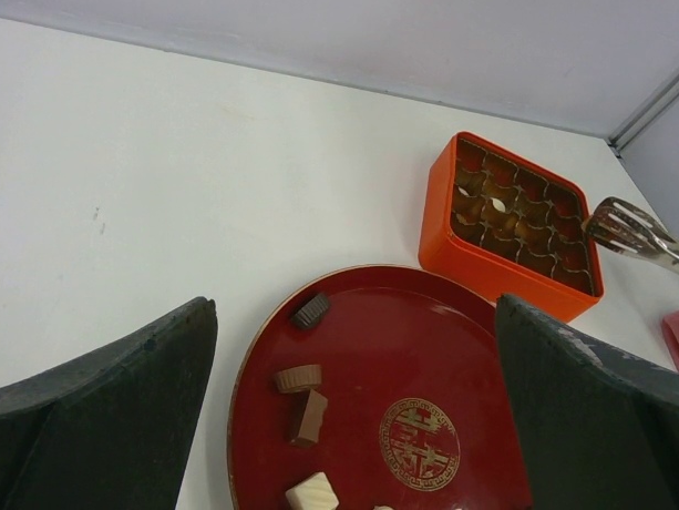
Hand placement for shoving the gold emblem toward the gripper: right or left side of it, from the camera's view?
right
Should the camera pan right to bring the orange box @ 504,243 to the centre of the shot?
yes
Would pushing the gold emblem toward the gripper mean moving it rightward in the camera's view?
no
